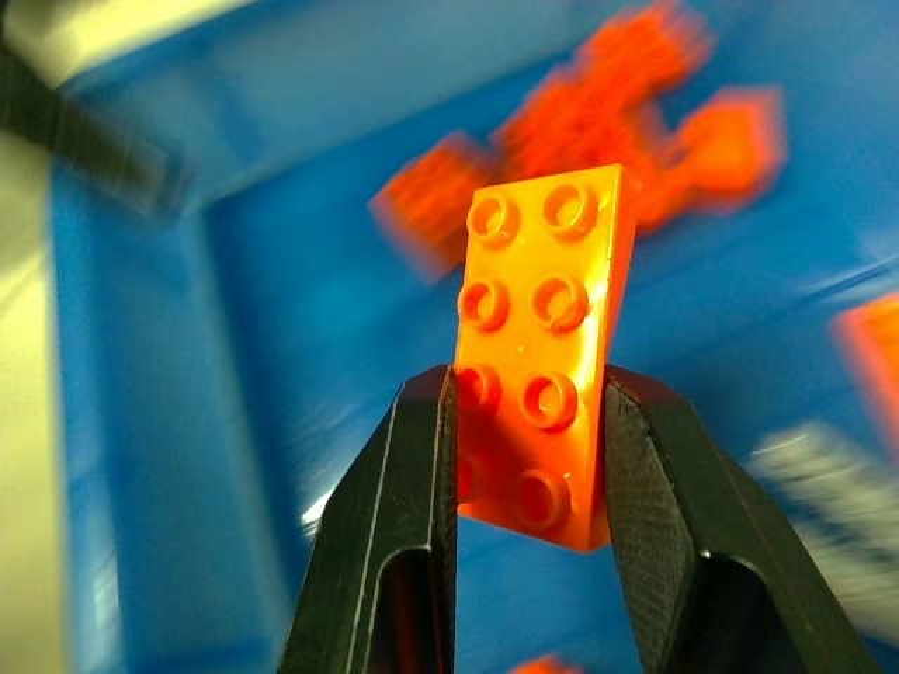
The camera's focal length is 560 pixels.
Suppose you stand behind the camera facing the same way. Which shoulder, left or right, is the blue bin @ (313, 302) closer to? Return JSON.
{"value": "left"}
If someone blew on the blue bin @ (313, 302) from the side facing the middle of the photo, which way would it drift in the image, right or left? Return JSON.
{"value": "left"}
